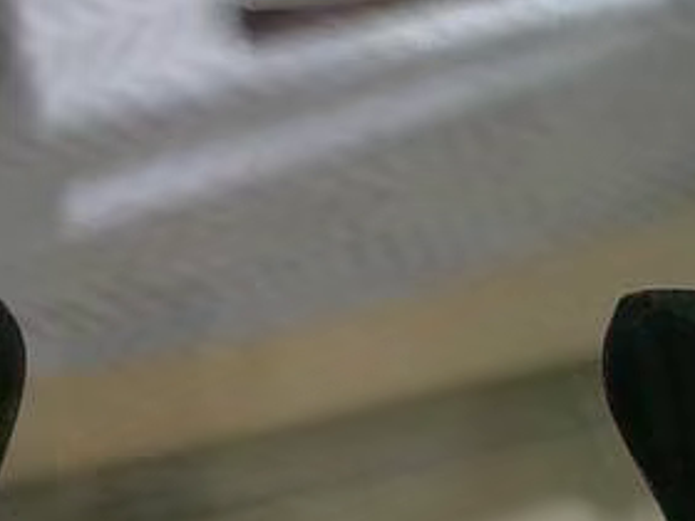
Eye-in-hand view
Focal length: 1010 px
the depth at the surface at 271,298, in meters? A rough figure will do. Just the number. 0.61
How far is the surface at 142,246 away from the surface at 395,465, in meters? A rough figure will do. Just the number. 0.36
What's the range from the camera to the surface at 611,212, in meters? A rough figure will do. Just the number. 0.65
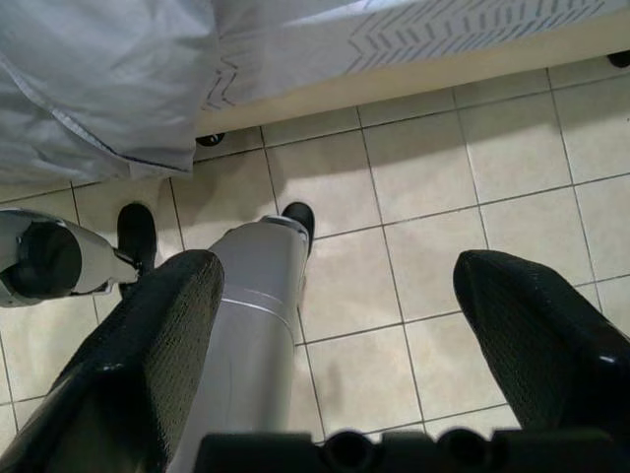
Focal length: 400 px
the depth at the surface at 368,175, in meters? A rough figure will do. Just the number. 0.71
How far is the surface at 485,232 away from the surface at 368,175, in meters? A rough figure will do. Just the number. 0.24
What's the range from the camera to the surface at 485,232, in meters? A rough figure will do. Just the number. 0.72
